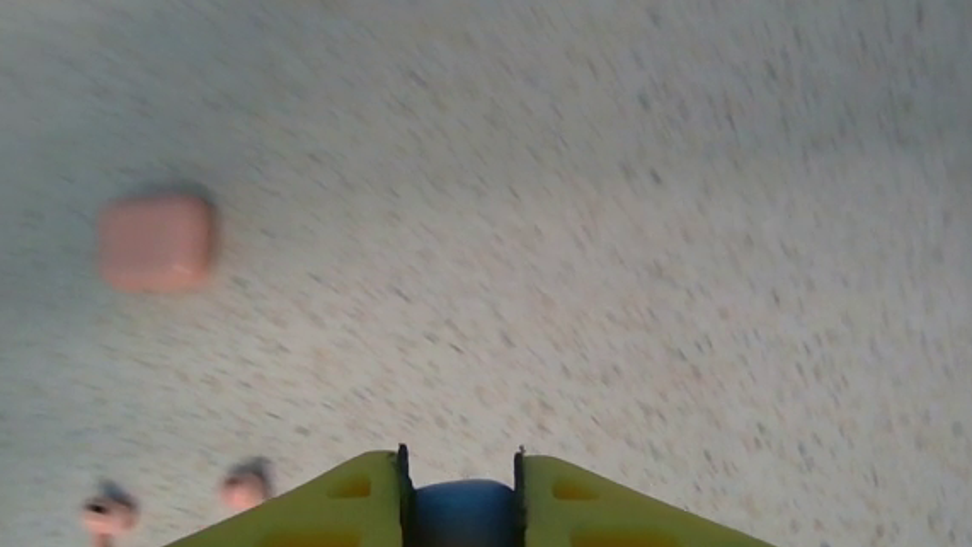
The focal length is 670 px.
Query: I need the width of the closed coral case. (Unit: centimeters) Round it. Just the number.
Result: 6
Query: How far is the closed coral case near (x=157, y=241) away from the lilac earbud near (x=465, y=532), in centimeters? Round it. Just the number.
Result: 26
